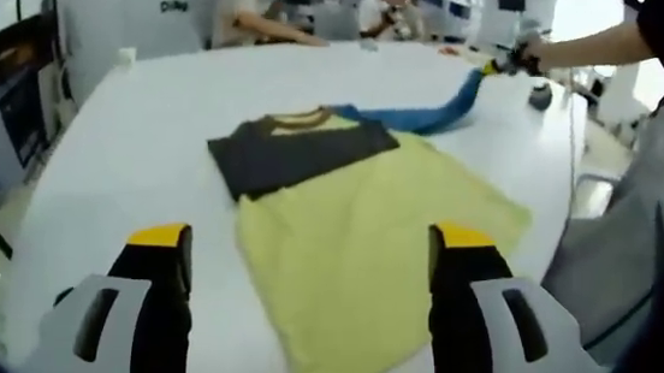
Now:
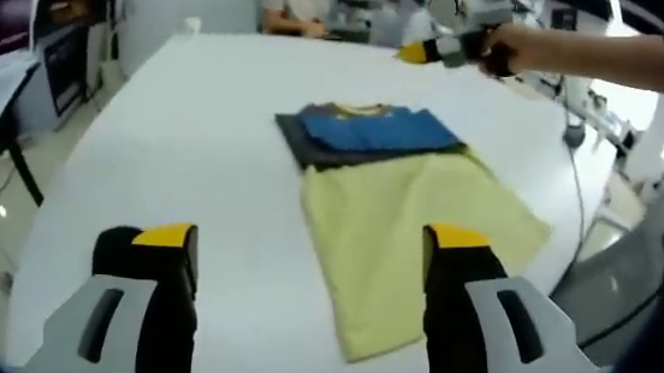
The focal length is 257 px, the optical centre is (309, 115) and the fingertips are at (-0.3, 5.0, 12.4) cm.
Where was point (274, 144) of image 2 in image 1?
[210, 176]
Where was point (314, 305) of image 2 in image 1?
[263, 352]
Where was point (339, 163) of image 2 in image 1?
[275, 185]
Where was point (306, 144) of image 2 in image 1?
[238, 171]
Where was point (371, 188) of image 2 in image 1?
[313, 207]
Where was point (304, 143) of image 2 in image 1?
[237, 170]
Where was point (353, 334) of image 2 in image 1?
out of view
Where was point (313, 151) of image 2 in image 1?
[246, 177]
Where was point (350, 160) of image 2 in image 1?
[288, 180]
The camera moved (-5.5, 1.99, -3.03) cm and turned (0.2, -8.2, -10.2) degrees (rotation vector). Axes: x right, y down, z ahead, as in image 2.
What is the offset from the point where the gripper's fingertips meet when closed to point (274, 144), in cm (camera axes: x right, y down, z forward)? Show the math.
In image 1: (210, 176)
Lens distortion: too large to triangulate
Depth ~ 38.4 cm
Right of the camera ~ -5.3 cm
Down from the camera ~ 4.5 cm
Offset = (right, down, depth) - fingertips = (-5.3, 4.5, 38.4) - (-0.3, 5.0, 12.4) = (-5.0, -0.5, 26.0) cm
Would the fingertips close on that exact spot? no
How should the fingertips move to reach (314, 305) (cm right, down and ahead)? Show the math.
In image 1: (263, 352)
Lens distortion: too large to triangulate
Depth ~ 17.9 cm
Right of the camera ~ 0.4 cm
Down from the camera ~ 16.5 cm
Offset = (right, down, depth) - fingertips = (0.4, 16.5, 17.9) - (-0.3, 5.0, 12.4) = (0.7, 11.5, 5.5) cm
Would the fingertips close on that exact spot? no
